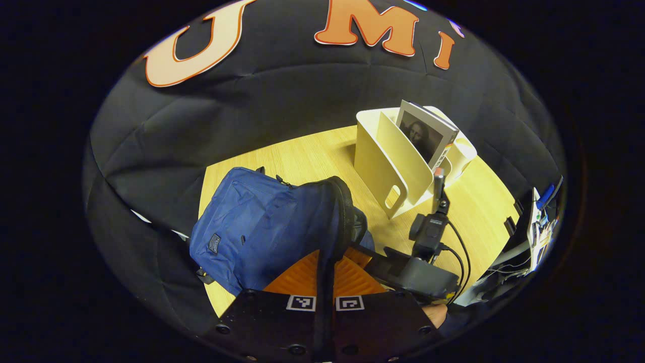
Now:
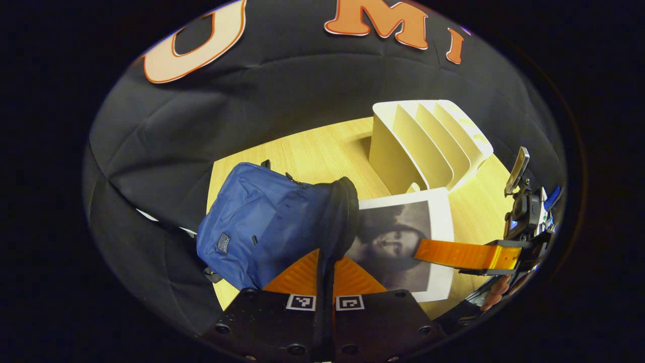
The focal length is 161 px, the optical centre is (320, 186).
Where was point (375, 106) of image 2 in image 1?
[358, 114]
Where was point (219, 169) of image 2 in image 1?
[211, 173]
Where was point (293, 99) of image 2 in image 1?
[282, 107]
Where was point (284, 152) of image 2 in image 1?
[274, 158]
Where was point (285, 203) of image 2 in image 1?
[275, 204]
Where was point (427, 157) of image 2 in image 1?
[408, 161]
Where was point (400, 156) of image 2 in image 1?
[381, 160]
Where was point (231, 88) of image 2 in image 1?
[225, 96]
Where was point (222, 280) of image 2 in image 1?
[214, 281]
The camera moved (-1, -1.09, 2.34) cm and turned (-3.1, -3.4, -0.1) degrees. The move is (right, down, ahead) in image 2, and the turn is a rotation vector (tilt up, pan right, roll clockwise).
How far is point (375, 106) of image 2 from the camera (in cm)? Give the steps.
Match in image 1: (358, 114)
Lens distortion: too large to triangulate
Estimated depth ≈ 33.2 cm
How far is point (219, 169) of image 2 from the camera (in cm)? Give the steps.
Match in image 1: (211, 173)
Lens distortion: too large to triangulate
Estimated depth ≈ 52.6 cm
